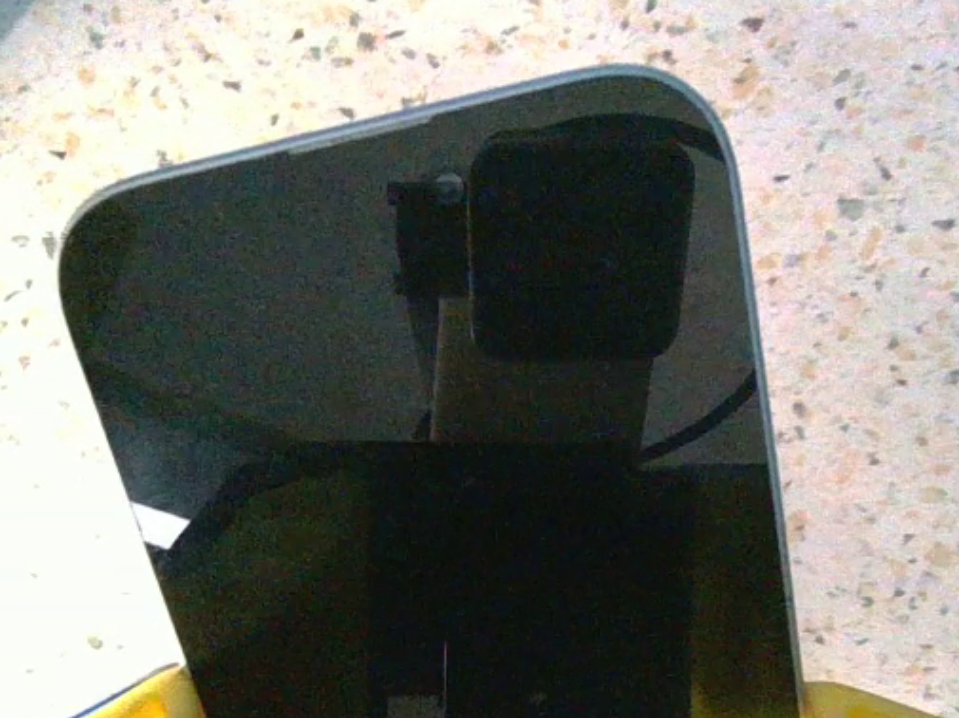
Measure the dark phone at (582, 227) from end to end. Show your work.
Physical size ≈ 2.2 cm
Edges: (582, 135), (582, 359)
Size in pixels = 359 − 135 = 224 px
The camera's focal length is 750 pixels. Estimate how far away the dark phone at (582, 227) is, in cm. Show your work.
Distance = focal length × physical size / size in pixels = 750 × 2.2 / 224 = 7.4 cm
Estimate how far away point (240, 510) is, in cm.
8.1
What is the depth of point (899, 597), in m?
0.12
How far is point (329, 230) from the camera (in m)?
0.07
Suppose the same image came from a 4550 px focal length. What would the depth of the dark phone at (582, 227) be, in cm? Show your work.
Distance = focal length × physical size / size in pixels = 4550 × 2.2 / 224 = 44.7 cm
